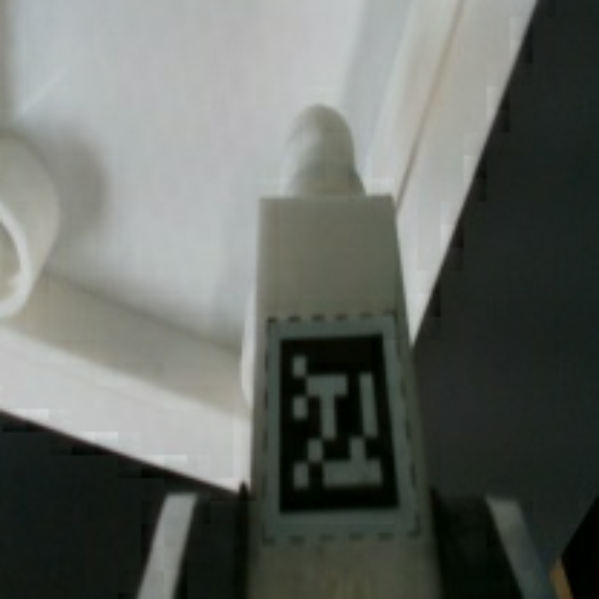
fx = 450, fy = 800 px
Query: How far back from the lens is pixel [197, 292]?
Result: Close to 20.5 cm.
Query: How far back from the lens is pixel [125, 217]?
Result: Close to 19.2 cm.
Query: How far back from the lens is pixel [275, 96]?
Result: Close to 17.5 cm.
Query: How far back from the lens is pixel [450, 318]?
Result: Close to 21.4 cm.
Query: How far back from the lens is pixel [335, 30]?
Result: Close to 16.7 cm.
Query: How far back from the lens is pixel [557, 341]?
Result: Close to 21.8 cm.
